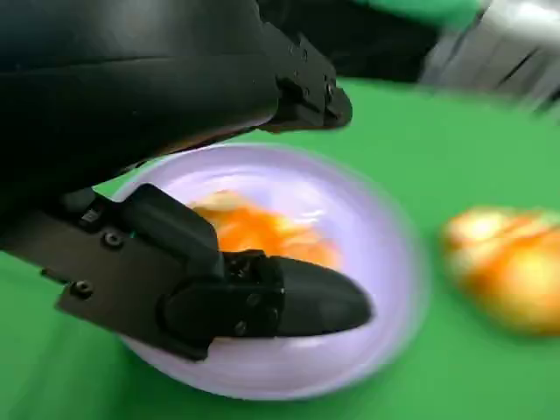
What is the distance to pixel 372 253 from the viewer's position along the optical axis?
0.771 ft

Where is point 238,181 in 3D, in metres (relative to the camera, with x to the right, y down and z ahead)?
(-0.036, -0.024, 0.273)

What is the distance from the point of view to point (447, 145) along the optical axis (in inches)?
15.06

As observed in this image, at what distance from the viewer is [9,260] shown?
208mm

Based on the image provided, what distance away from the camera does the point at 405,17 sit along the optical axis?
0.761 metres

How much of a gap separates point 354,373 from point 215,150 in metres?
0.186

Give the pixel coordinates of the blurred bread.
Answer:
(263,231)

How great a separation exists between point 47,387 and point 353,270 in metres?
0.176

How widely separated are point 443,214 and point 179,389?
0.237 metres

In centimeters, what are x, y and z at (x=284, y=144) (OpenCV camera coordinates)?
(0.0, -6.6, 34.3)

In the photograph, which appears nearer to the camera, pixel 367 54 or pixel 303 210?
pixel 303 210

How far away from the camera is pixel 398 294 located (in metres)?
0.207

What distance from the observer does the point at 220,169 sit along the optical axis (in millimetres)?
274

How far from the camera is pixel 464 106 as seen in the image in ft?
1.565

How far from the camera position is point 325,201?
267 mm

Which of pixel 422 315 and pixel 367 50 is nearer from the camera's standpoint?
pixel 422 315

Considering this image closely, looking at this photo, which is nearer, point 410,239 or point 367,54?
point 410,239

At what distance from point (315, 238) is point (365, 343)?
8.0cm

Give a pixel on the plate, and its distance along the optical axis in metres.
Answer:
(385, 263), 0.226 metres
